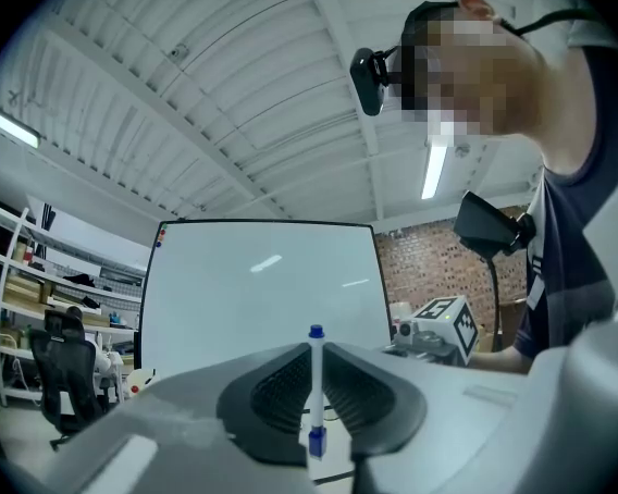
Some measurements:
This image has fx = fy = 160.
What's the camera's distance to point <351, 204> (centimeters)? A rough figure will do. 244 centimeters
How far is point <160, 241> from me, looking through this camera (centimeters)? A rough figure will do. 64 centimeters
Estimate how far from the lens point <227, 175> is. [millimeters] 1582 millimeters
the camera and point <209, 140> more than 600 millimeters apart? yes
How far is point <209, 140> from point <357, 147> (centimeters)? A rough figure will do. 151 centimeters
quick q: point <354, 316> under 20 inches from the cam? no
